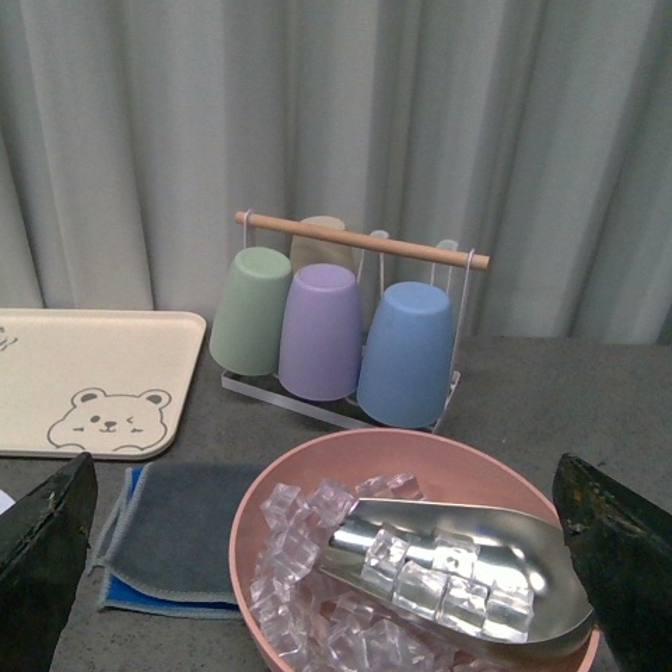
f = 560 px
1. Relative to the gripper's current aim, how far over and up or down is the metal scoop near column 521, row 549 (cm)? No need to be exact. Digits only. Positive means right and up.
(+13, -18)
2. How far ahead, along the approach direction, is the metal scoop near column 521, row 549 from the gripper fingers (cm)? No need to be exact. Digits only.
13
